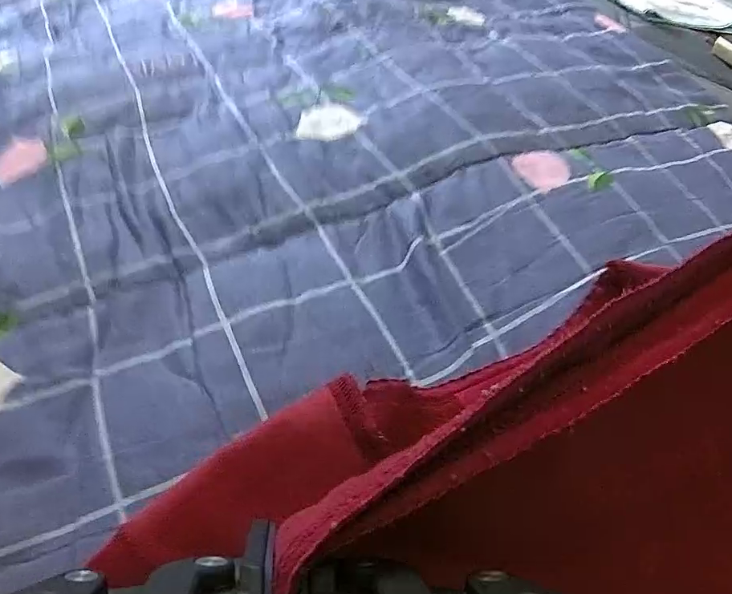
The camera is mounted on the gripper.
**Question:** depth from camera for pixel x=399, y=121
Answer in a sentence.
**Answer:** The camera is separated from pixel x=399, y=121 by 41cm.

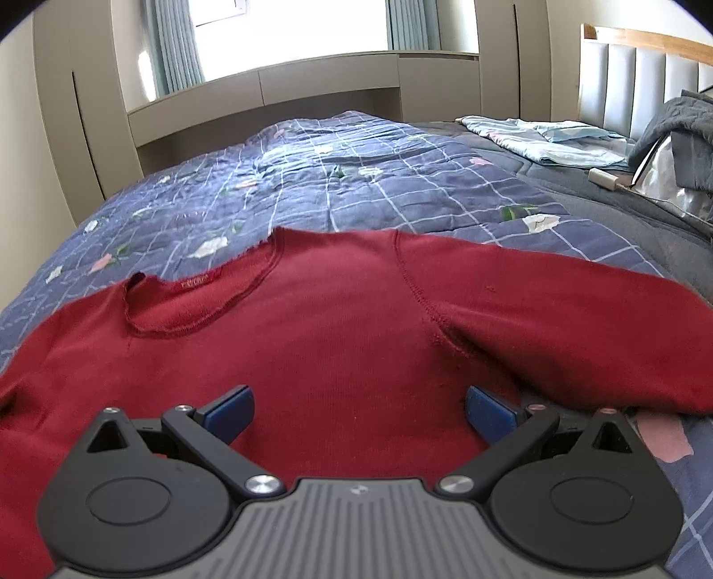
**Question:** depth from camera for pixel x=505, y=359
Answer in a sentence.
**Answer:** The camera is separated from pixel x=505, y=359 by 16cm.

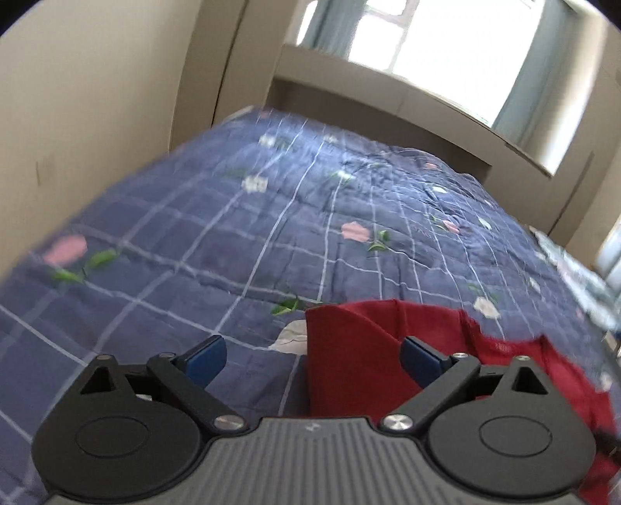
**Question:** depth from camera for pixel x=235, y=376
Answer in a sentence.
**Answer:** The camera is separated from pixel x=235, y=376 by 19cm.

